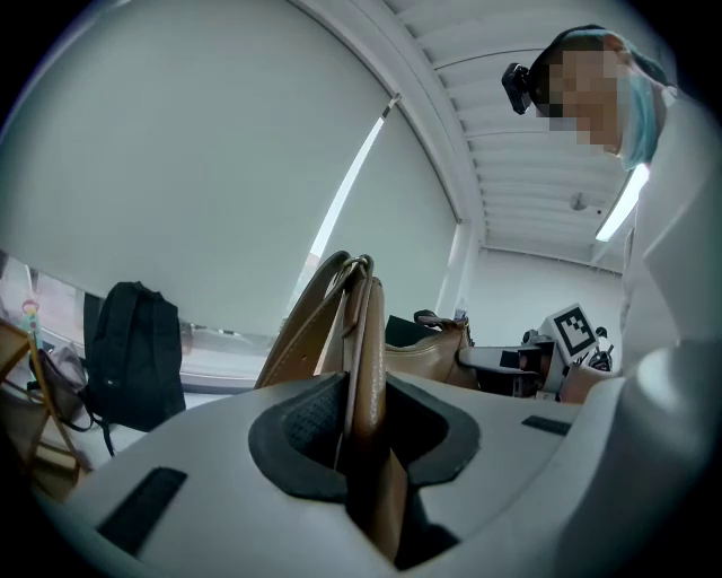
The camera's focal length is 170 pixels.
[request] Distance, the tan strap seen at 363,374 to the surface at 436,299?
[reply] About 2.16 m.
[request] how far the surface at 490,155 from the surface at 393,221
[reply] About 1.52 m.
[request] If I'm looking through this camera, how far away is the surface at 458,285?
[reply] About 2.01 m.
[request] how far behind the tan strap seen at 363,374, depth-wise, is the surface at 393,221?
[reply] About 1.06 m.
